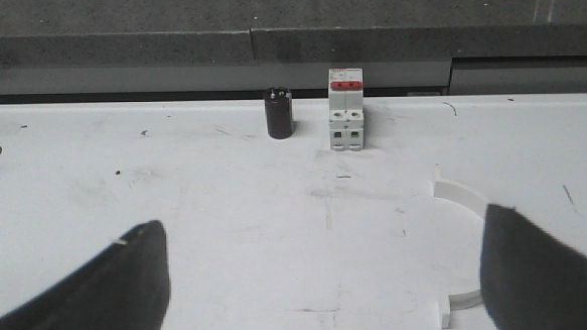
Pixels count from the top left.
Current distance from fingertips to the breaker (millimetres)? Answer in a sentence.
The distance from the fingertips to the breaker is 392 mm.

